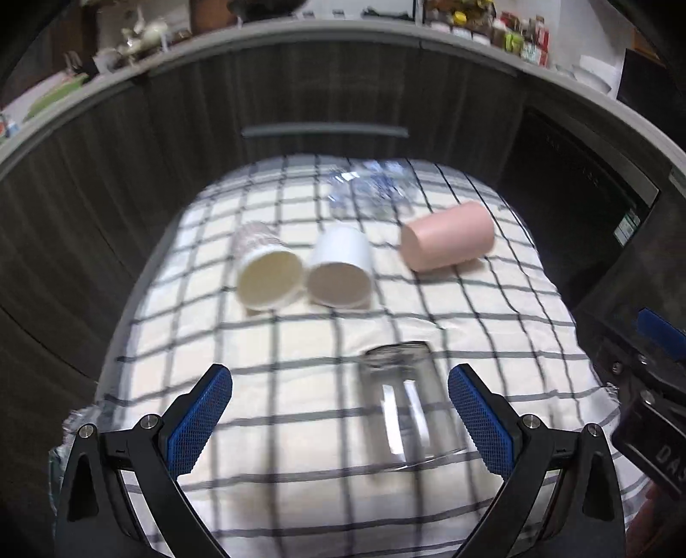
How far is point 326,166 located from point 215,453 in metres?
0.477

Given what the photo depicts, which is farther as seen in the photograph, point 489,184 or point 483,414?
point 489,184

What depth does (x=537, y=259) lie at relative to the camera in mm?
332

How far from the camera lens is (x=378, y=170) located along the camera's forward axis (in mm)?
326

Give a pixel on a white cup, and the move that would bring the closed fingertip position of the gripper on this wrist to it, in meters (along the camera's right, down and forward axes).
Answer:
(341,274), offset (0.001, -0.050, 0.107)

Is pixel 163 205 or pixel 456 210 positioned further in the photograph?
pixel 163 205

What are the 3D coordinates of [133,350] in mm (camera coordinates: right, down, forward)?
(-237, 68, 229)

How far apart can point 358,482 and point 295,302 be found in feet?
0.615

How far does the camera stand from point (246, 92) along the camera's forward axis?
647mm

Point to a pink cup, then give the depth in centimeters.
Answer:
(445, 243), 27.1 centimeters

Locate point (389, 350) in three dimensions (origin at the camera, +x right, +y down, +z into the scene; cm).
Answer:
(4.8, 5.6, 24.6)

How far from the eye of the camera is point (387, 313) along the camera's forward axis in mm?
271

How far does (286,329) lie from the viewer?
0.842 feet

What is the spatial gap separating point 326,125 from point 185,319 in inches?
30.97

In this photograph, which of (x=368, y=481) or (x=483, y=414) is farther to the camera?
(x=368, y=481)

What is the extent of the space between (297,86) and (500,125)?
718 millimetres

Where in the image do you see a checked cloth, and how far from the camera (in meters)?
(300,369), 0.232 meters

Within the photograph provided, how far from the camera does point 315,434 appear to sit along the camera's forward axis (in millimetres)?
196

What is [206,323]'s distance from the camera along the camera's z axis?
0.256 meters

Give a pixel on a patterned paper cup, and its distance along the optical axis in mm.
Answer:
[266,268], 237 mm

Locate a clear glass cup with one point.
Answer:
(404,403)

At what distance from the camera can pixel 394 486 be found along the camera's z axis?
6.61 inches
